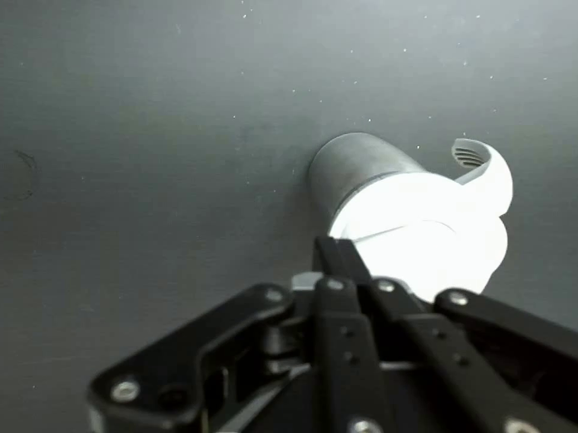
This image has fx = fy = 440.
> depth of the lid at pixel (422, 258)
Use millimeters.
230 millimeters
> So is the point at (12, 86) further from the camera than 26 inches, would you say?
no
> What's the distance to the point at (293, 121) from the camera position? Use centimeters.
45.7 centimeters
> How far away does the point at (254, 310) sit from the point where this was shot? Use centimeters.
11.3 centimeters
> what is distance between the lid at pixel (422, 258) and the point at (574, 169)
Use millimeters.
330 millimeters
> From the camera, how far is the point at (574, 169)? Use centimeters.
46.9 centimeters
